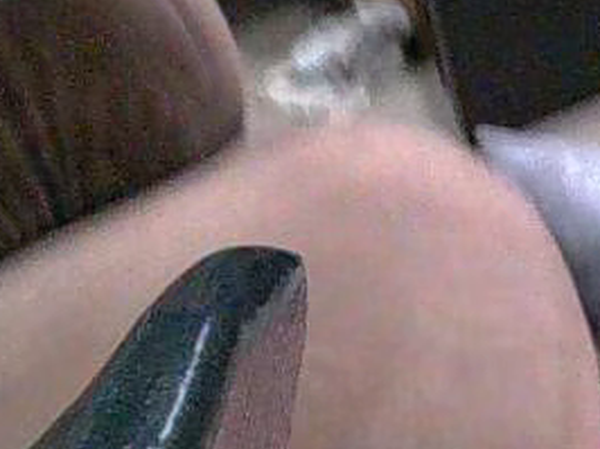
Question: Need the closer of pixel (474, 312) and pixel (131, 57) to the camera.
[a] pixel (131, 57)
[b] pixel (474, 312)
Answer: b

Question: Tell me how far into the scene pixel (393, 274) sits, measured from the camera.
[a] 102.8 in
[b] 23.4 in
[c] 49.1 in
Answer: b

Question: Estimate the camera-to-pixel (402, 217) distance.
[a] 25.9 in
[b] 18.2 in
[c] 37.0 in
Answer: a

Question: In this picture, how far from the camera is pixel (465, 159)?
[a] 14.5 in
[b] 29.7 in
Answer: b

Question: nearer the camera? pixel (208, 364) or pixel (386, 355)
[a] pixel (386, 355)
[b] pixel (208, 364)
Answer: b

